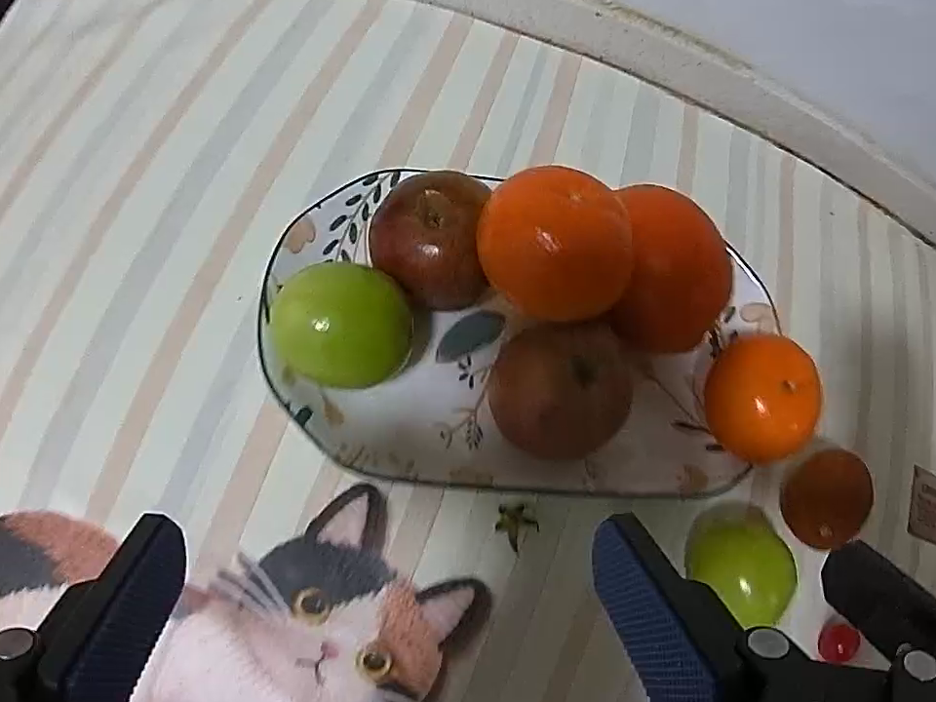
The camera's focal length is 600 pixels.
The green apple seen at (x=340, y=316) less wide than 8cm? yes
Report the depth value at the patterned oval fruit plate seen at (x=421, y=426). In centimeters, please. 26.9cm
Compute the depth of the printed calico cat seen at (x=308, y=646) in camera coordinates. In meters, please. 0.245m
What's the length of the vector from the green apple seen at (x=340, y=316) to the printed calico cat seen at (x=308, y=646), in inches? 5.8in
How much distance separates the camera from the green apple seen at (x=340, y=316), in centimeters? 23.3cm
